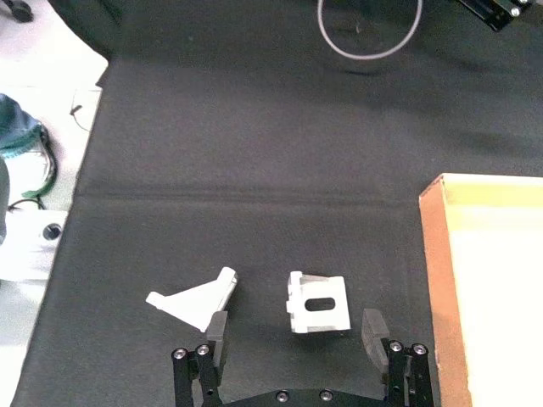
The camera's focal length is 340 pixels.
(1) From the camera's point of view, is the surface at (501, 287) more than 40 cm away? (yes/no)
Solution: No.
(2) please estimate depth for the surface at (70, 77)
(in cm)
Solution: 119.8 cm.
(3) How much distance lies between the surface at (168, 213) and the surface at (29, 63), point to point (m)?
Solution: 1.364 m.
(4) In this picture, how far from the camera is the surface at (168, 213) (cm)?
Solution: 25.3 cm.
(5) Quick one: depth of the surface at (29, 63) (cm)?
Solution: 121.7 cm.
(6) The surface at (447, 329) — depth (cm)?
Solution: 21.0 cm.
